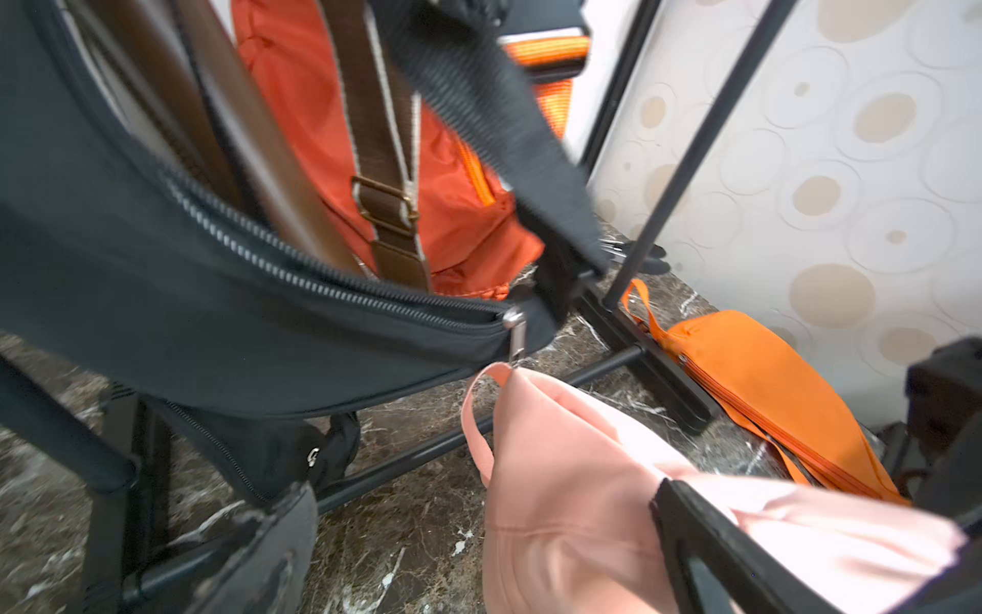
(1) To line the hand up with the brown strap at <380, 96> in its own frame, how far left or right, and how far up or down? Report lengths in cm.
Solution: Left: 4 cm, then up: 10 cm.
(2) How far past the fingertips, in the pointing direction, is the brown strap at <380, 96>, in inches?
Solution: 4 in.
